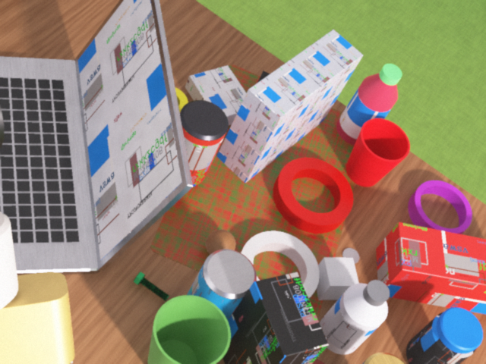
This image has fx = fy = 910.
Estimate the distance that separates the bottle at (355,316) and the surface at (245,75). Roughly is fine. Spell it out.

Four hundred sixty-five millimetres

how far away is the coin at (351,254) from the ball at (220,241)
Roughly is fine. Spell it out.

Two hundred eight millimetres

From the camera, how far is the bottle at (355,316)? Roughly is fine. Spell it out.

One thousand one hundred twenty-one millimetres

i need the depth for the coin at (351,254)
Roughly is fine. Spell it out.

One thousand two hundred eighty-five millimetres

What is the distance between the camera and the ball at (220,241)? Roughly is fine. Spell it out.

One thousand one hundred eighty-nine millimetres

